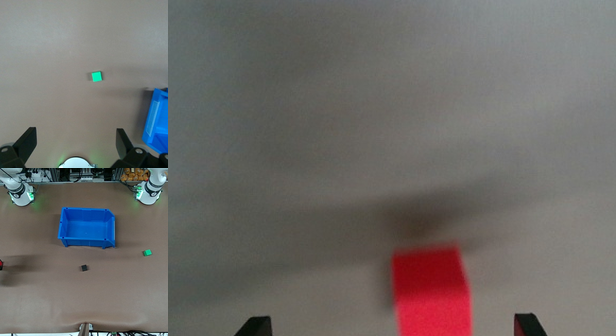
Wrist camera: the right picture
Is the gripper more to the left than the cube @ (x=430, y=300) is? Yes or no?
=> yes
Distance of the cube @ (x=430, y=300) from the lens? Give it in millimeters.
=> 168 mm
